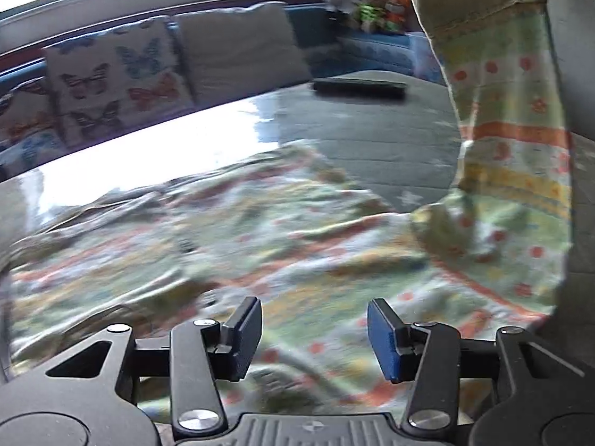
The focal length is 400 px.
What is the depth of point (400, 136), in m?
0.484
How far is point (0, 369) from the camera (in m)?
0.196
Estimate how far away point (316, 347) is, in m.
0.221
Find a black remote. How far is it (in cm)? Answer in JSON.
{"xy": [325, 85], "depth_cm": 65.4}
